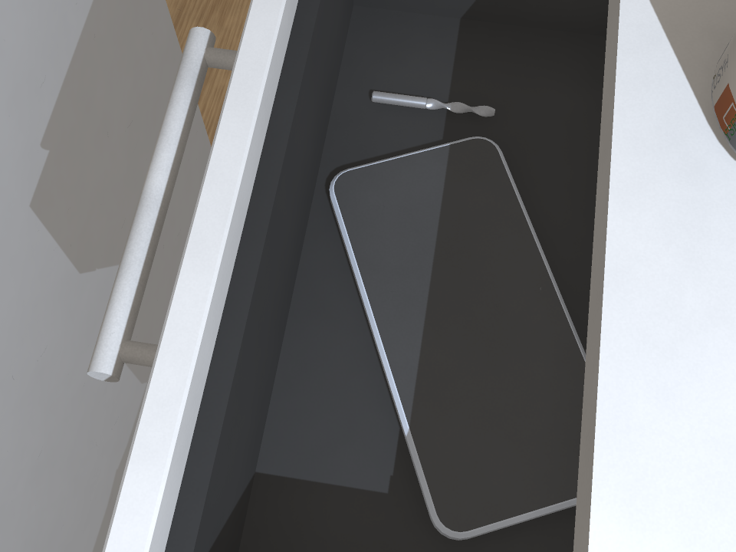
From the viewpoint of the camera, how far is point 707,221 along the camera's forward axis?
0.25 meters

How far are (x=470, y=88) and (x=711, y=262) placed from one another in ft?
0.61

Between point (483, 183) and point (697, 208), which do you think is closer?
point (697, 208)

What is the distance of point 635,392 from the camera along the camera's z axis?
0.744 ft

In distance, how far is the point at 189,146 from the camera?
1489 mm

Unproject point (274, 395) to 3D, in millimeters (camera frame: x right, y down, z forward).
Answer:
(-36, 47, 346)

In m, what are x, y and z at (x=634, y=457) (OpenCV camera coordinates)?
(0.066, 0.045, 0.220)

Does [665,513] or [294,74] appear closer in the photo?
[665,513]

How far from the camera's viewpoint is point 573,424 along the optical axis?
0.33 meters

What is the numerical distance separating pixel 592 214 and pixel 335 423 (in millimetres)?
141

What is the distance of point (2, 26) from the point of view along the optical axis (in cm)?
85.5

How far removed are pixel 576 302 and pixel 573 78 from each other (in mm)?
111

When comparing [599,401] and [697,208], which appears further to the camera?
[697,208]

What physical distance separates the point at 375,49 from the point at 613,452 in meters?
0.25

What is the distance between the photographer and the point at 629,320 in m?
0.23

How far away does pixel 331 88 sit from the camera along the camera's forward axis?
0.39 metres

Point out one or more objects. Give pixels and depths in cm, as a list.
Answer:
- phone [467,333]: 34.7 cm

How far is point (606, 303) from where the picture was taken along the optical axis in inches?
9.32
